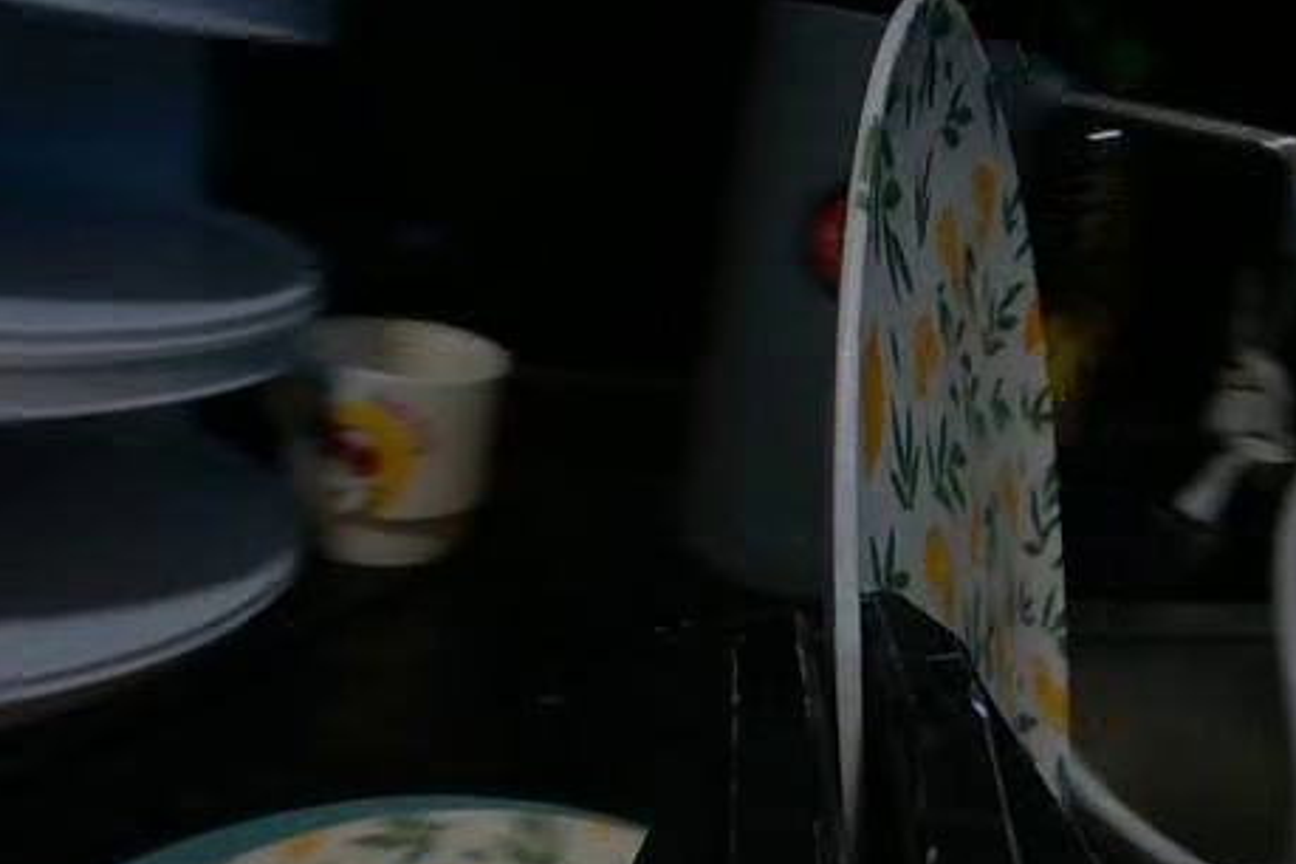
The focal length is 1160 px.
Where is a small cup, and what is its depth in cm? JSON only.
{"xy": [393, 439], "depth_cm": 42.5}
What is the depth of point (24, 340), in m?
0.28
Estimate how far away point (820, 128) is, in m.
0.43
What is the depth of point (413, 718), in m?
0.36
